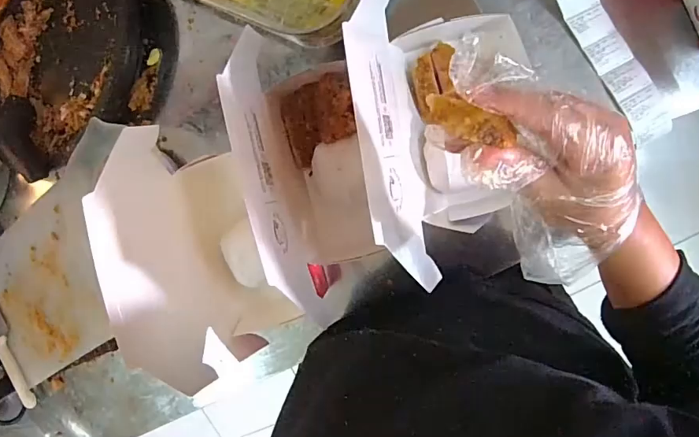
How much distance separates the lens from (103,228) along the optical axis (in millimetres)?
416

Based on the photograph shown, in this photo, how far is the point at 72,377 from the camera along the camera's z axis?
25.64 inches

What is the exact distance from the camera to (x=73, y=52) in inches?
21.37

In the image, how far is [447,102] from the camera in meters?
0.225

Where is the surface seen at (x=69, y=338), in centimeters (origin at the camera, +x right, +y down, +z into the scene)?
(-42.4, 15.6, 61.9)

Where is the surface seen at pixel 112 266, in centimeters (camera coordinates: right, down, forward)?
(-22.8, 3.7, 42.3)

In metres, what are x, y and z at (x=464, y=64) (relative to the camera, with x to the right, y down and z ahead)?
(0.112, -0.162, 0.474)

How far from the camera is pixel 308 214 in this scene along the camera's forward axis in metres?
0.513

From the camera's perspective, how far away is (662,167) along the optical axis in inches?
51.22

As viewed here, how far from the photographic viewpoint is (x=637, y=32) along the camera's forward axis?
21.20 inches

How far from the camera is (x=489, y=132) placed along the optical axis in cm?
21.8

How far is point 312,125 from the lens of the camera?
51.0cm

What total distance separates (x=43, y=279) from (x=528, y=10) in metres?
0.767
